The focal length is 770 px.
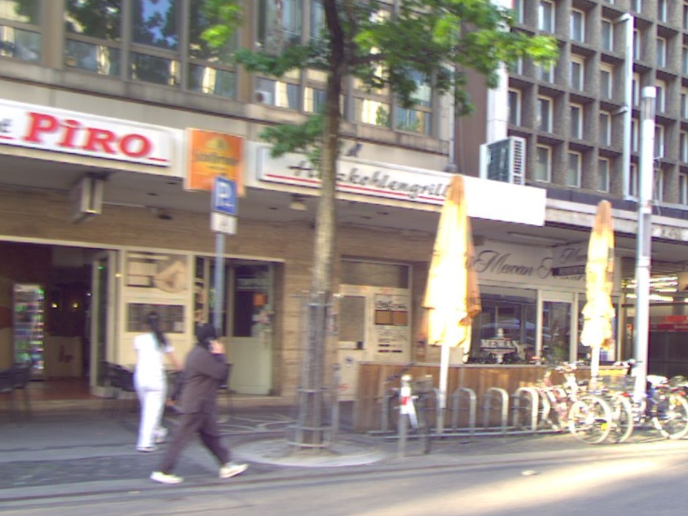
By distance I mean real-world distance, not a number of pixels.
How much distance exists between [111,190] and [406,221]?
5.48m

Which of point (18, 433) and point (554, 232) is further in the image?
point (554, 232)

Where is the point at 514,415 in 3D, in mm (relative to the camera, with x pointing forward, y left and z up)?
(11980, -2707, -2390)

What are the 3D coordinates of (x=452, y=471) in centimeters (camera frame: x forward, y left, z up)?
(817, -119, -222)

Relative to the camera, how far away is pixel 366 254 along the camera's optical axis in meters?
15.2

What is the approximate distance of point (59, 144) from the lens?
31.4ft

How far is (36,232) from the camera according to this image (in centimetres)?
1188

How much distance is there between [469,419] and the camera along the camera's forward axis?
1163 cm

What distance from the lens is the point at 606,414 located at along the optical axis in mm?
10661

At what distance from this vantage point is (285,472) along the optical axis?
7.88m

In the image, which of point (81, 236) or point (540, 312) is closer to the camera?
point (81, 236)

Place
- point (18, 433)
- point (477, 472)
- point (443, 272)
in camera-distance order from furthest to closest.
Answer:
point (443, 272), point (18, 433), point (477, 472)

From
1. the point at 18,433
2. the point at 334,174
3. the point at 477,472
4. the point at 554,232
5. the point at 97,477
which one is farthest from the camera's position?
the point at 554,232

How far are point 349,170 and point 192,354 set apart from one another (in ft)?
15.5

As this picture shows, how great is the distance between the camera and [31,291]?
54.4ft

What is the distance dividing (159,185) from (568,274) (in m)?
9.95

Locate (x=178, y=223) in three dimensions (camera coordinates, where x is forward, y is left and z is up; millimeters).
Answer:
(12978, 2714, 530)

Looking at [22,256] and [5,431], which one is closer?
[5,431]

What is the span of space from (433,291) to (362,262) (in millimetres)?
4687

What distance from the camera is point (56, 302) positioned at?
25741mm

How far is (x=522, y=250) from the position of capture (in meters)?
16.7

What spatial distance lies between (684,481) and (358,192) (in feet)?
19.3

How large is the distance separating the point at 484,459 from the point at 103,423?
5.22 metres
